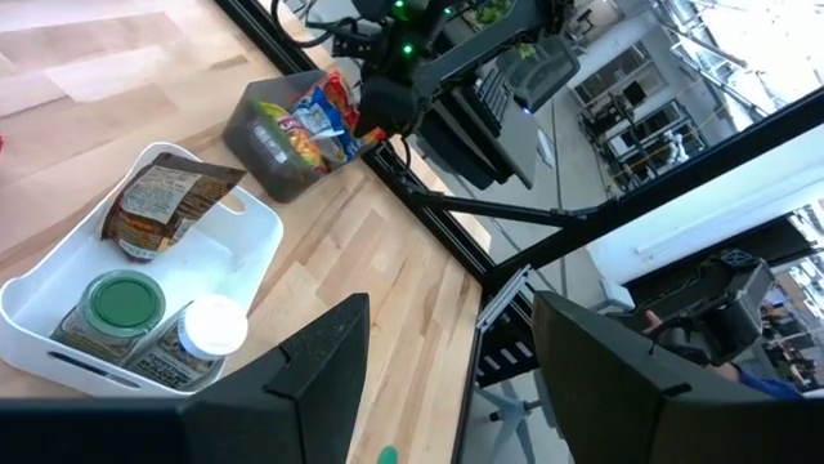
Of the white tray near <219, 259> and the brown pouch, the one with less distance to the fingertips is the brown pouch.
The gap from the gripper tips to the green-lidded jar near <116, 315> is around 0.237m.
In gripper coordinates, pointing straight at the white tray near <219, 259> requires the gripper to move down.
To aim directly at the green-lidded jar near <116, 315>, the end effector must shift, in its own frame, down.
